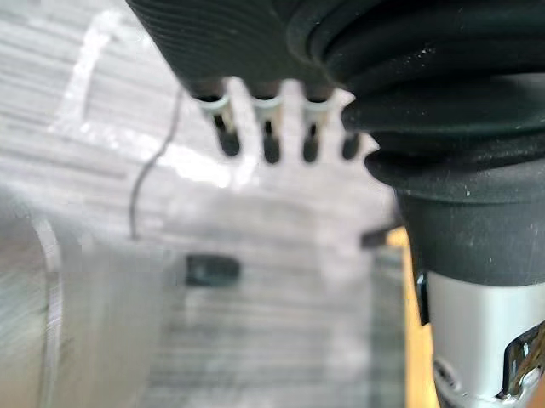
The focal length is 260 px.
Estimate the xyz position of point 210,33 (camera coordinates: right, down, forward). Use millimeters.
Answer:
(-20, -53, 75)

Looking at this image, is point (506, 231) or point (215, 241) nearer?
point (506, 231)

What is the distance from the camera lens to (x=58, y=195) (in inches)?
18.07

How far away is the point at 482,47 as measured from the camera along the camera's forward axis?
45 millimetres

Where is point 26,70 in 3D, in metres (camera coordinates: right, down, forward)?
(-0.488, -0.276, 0.485)

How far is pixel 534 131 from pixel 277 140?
0.136m

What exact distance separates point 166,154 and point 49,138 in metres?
0.201

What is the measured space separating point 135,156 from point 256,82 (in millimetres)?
505

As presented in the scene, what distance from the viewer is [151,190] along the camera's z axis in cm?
51.4

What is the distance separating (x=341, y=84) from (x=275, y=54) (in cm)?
2.6

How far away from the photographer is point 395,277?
2.199ft

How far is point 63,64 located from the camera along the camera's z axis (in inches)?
20.13

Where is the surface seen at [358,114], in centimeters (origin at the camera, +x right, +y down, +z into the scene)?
(2.1, -2.6, 6.8)

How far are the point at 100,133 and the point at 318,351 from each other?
636mm

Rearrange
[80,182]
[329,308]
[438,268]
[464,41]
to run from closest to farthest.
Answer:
[464,41] → [438,268] → [80,182] → [329,308]

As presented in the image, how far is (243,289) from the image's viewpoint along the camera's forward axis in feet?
1.747

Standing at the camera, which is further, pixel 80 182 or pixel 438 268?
pixel 80 182

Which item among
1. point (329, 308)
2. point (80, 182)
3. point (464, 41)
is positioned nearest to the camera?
point (464, 41)

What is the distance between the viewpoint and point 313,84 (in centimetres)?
10.6

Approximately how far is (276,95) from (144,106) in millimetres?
528

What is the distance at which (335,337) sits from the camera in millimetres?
575

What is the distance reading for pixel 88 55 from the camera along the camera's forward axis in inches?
20.94

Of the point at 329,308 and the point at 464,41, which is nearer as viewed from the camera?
the point at 464,41
